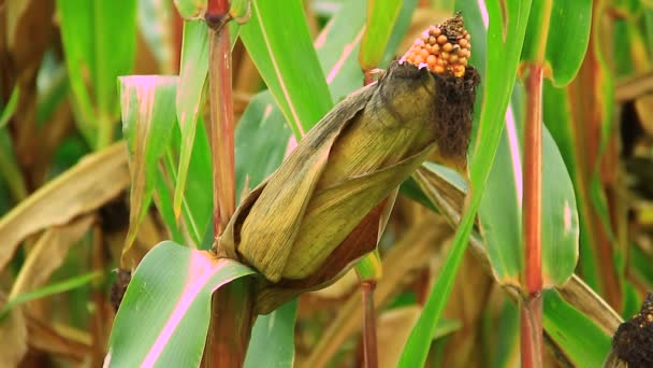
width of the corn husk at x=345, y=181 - 6.8 cm
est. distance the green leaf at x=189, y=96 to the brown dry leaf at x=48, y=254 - 45.6 cm
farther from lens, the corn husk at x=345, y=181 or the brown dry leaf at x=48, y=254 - the brown dry leaf
